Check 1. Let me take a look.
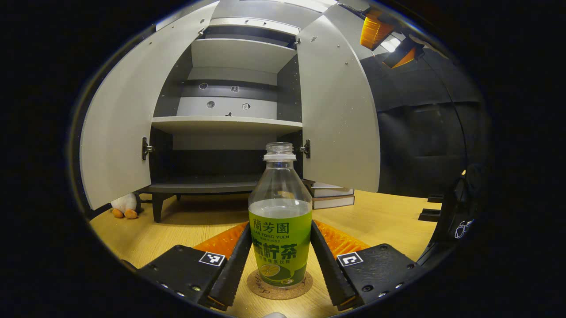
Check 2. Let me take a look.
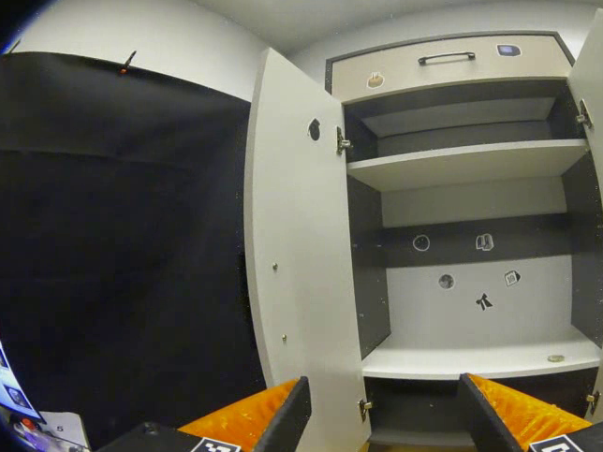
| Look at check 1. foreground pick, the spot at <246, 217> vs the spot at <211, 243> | the spot at <211, 243> |
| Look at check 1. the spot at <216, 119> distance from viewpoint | 31 cm |
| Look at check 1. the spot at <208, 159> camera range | 52 cm |
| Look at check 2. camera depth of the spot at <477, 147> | 44 cm |
